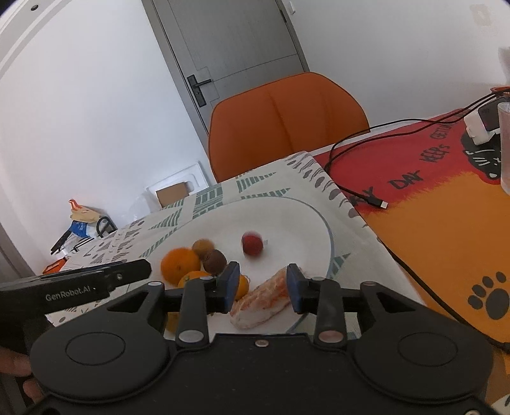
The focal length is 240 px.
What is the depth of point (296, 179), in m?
0.358
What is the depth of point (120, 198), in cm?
165.5
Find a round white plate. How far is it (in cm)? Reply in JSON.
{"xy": [296, 235], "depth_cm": 21.8}
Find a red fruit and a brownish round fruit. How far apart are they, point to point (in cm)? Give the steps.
Red fruit: pixel (252, 241), depth: about 22.8 cm
Brownish round fruit: pixel (200, 247), depth: about 24.5 cm
Difference in the image plane: about 5.6 cm
Depth difference = 24.5 - 22.8 = 1.7 cm
Distance = sqrt(difference in the image plane^2 + depth difference^2) = sqrt(5.6^2 + 1.7^2) = 5.9 cm
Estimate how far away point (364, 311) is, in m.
0.073
